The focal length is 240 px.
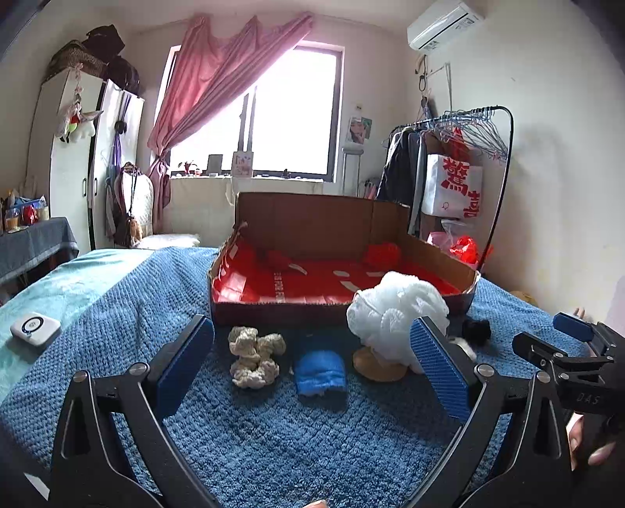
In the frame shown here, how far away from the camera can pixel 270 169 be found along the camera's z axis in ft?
6.640

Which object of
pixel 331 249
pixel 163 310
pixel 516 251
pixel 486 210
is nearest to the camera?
pixel 163 310

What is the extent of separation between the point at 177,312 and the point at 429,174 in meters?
1.270

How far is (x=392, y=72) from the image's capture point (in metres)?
1.769

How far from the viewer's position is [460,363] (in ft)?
0.221

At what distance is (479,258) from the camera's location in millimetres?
873

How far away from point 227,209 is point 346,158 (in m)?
1.107

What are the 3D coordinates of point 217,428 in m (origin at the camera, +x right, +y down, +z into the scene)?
(-0.065, 0.126, 0.126)

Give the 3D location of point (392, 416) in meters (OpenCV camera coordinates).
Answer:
(0.064, 0.131, 0.148)

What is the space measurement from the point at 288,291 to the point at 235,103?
2098 mm

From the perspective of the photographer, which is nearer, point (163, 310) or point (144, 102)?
point (163, 310)

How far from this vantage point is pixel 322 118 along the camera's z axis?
6.442 feet

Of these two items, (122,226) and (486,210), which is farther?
(122,226)

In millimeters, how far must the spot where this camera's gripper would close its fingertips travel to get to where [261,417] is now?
94

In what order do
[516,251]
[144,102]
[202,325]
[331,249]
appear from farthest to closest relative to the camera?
1. [144,102]
2. [516,251]
3. [331,249]
4. [202,325]

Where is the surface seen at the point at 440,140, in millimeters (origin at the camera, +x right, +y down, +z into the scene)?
(706, -589, 1071)

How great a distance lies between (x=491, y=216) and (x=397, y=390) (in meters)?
1.270

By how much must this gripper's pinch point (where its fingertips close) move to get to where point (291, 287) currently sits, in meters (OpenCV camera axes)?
(-0.028, 0.024, 0.242)

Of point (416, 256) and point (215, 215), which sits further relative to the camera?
point (215, 215)

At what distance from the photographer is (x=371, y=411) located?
0.155 metres

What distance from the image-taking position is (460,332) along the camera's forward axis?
0.262 meters

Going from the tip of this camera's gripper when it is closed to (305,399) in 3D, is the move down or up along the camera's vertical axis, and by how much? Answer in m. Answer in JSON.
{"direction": "down", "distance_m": 0.085}

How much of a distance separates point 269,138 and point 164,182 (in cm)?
102.5

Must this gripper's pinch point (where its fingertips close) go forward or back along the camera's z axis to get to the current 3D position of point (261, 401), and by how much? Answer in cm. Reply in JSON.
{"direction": "forward", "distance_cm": 2.9}

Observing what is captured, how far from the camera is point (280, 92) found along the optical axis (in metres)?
1.843

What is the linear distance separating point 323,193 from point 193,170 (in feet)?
3.884

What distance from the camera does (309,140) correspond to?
2.009 meters
